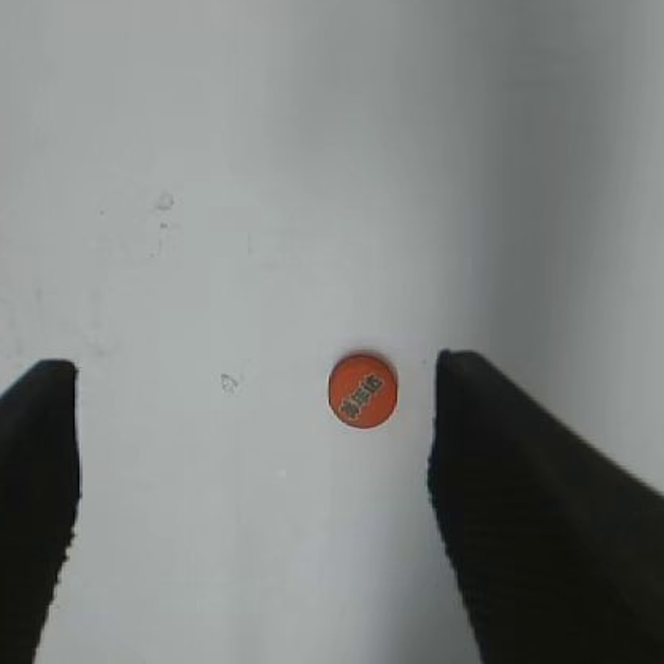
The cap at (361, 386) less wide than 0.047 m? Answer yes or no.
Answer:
Yes.
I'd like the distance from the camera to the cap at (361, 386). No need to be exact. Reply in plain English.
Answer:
About 0.33 m.
